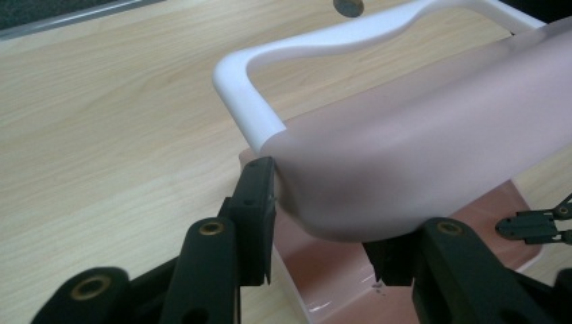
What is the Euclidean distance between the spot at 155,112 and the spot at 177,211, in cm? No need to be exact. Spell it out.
Twelve centimetres
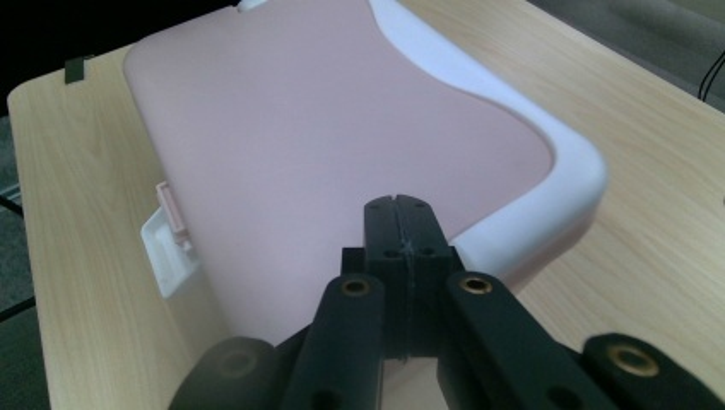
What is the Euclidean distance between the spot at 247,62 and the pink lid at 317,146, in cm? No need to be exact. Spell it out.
Seven centimetres
